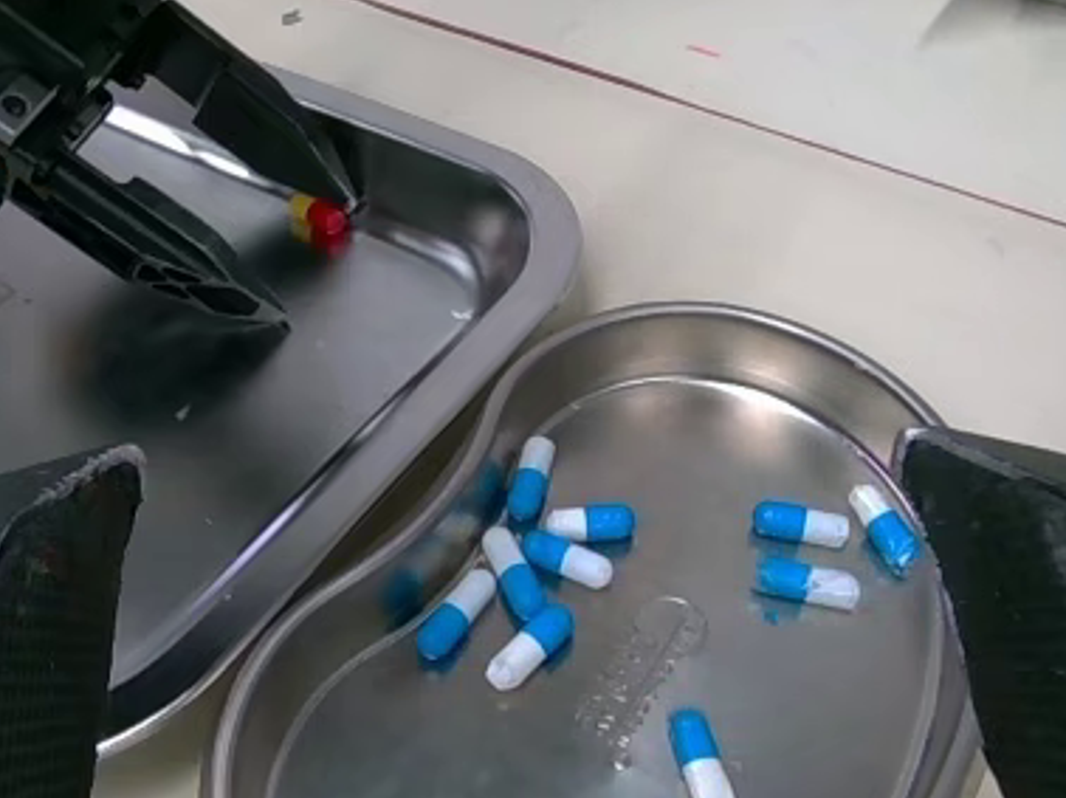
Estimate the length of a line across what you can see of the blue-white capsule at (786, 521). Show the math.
Actual size ≈ 1.9 cm
Endpoints: (753, 515), (848, 532)
Apparent size = √((848 - 753)² + (532 - 515)²) = 97 px
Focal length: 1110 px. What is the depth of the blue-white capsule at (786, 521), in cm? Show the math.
Depth = focal length × actual size / apparent size = 1110 × 1.9 / 97 = 21.7 cm
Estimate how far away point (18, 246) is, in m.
0.328
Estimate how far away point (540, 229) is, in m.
0.278
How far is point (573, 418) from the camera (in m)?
0.259
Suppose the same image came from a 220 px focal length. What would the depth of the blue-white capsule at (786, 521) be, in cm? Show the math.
Depth = focal length × actual size / apparent size = 220 × 1.9 / 97 = 4.3 cm
